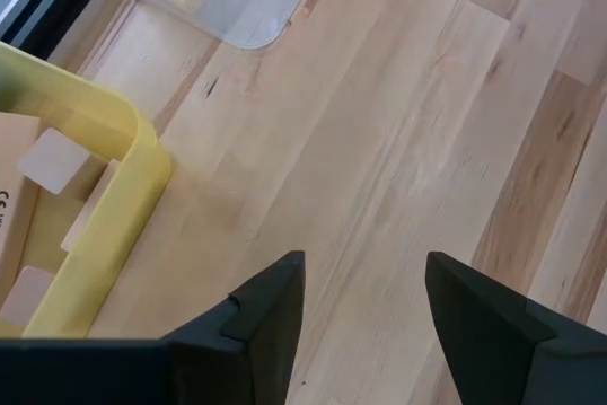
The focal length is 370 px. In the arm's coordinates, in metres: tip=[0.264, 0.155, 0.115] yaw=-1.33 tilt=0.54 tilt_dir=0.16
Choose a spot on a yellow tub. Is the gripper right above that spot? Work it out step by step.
Yellow tub: pixel (24, 86)
Spot straight below the gripper: (345, 274)
Error right in the image: about -0.204 m
Error up in the image: about 0.116 m
Image right, in the arm's axes = (cos(yaw), sin(yaw)) = (cos(-1.33), sin(-1.33)) = (0.238, -0.971)
Image up, in the arm's axes = (-sin(yaw), cos(yaw)) = (0.971, 0.238)
Move = error right * image right + error up * image up = -0.204 * (0.238, -0.971) + 0.116 * (0.971, 0.238) = (0.064, 0.226) m
New position = tip + move = (0.264, 0.155) + (0.064, 0.226) = (0.328, 0.381) m
Length of the move = sqrt(0.064^2 + 0.226^2) = 0.235 m
Lined up (within 0.02 m)? 0.235 >= 0.02, so no
